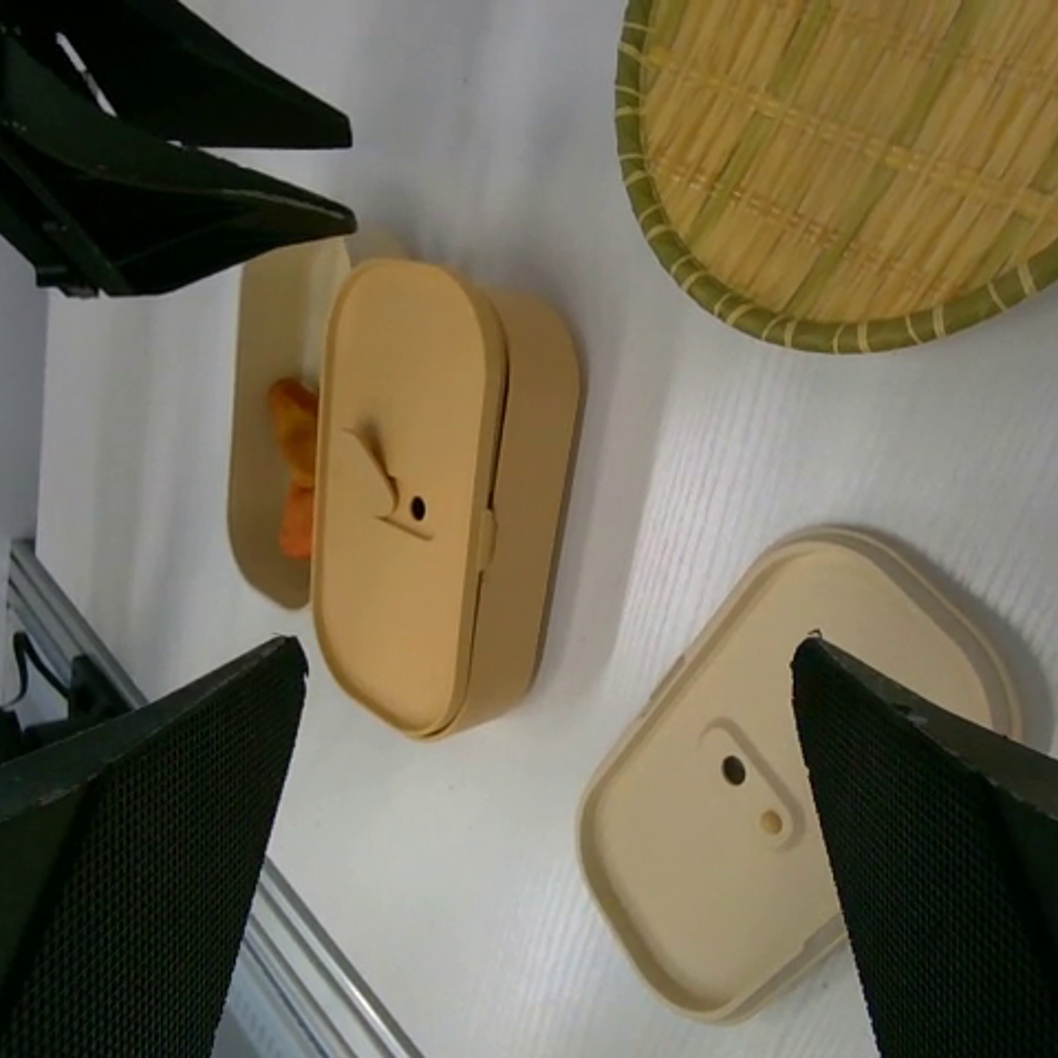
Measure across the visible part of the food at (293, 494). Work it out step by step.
Actual size ≈ 9.2 cm
Edge pixels: (293, 380), (293, 556)
Size in the image = 556 - 380 = 176 px
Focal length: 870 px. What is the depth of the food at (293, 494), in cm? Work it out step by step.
Depth = focal length × actual size / size in the image = 870 × 9.2 / 176 = 45.5 cm
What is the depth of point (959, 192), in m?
0.229
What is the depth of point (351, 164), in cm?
42.9
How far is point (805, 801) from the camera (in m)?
0.278
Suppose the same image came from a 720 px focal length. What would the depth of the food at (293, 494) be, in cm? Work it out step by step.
Depth = focal length × actual size / size in the image = 720 × 9.2 / 176 = 37.6 cm
